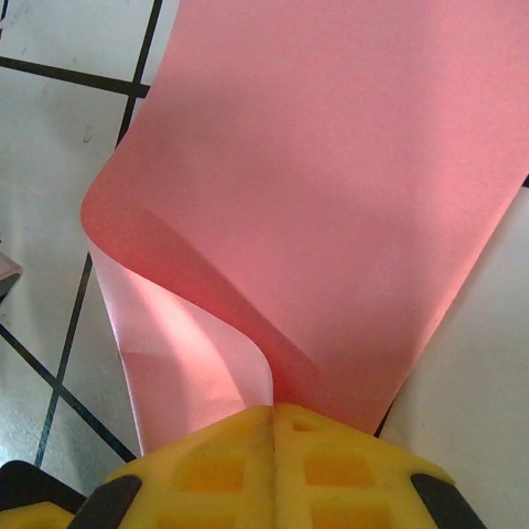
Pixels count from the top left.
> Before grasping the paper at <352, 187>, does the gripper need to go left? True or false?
False
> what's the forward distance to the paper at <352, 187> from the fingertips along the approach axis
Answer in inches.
0.7 in in the pointing direction.
